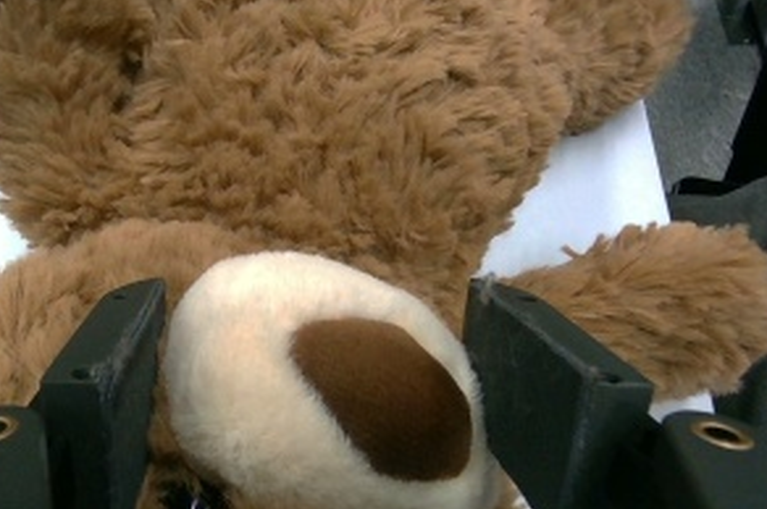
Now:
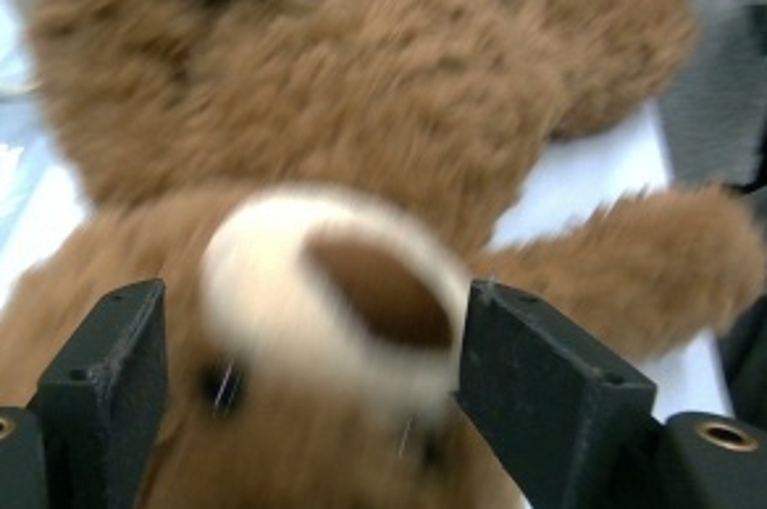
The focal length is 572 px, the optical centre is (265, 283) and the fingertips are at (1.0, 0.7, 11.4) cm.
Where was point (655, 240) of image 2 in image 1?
[664, 286]
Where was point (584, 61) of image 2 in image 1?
[583, 59]
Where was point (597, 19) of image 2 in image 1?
[598, 13]
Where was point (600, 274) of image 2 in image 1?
[603, 320]
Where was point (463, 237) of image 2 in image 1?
[461, 278]
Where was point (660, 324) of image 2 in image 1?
[666, 380]
